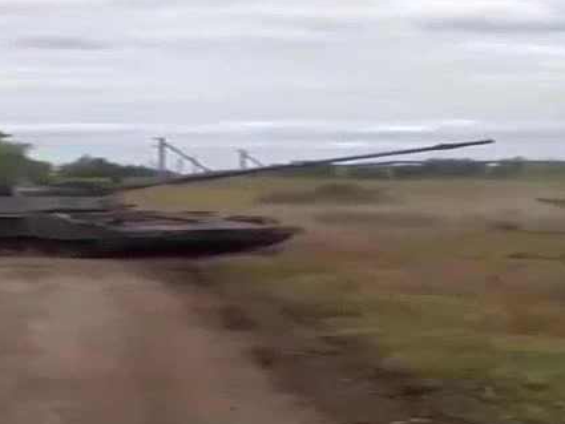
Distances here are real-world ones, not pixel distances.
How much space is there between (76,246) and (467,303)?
7510 millimetres

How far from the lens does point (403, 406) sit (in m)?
12.9

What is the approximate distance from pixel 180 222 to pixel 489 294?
6.13 meters

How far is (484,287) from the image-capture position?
75.2 feet

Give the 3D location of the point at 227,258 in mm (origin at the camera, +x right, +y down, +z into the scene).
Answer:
(-704, 601, 26206)

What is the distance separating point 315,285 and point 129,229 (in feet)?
15.3

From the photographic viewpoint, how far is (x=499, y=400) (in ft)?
41.7

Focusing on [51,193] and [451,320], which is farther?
[51,193]

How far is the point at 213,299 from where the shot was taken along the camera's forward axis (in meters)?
20.3

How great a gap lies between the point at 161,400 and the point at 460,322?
5.46m

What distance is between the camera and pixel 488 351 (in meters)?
15.2

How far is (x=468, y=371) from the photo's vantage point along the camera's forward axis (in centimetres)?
1405

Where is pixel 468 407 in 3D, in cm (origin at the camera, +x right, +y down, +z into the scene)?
(115, 121, 1254)

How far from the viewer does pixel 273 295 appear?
67.7 ft

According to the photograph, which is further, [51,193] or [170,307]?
[51,193]

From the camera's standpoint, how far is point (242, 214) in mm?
29012

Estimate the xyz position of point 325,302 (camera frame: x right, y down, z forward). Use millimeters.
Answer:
(410, 874, 19630)

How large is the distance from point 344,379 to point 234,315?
445 centimetres

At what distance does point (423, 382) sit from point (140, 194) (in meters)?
22.0

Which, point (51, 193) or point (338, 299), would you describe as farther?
point (51, 193)

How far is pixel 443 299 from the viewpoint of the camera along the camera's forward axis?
2058 centimetres
